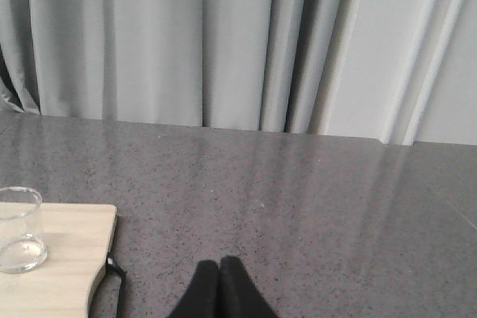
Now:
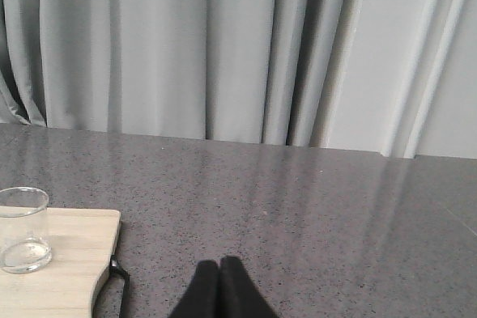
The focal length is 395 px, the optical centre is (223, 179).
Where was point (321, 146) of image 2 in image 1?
[320, 132]
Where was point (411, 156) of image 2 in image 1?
[410, 143]
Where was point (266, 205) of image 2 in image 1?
[264, 196]
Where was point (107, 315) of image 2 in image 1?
[104, 314]
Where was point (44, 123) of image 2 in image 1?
[37, 110]
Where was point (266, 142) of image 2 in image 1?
[264, 128]
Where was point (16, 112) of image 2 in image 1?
[9, 100]
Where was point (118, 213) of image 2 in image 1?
[114, 208]
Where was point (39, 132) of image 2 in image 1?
[33, 120]
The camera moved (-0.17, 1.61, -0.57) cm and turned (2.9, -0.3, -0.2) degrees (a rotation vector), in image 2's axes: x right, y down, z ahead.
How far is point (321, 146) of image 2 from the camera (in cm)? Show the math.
In image 1: (320, 132)
Lens distortion: small
Without the rotation = (320, 132) rotated by (-2.9, 0.3, 0.2) degrees = (322, 152)
Disparity in y = 152 - 146 = 6 px, too small to triangulate
Estimated depth: about 80.1 cm
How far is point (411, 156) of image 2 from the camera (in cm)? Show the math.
In image 1: (410, 143)
Lens distortion: small
Without the rotation = (410, 143) rotated by (-2.9, 0.3, 0.2) degrees = (412, 164)
Disparity in y = 164 - 156 = 8 px, too small to triangulate
Estimated depth: about 78.9 cm
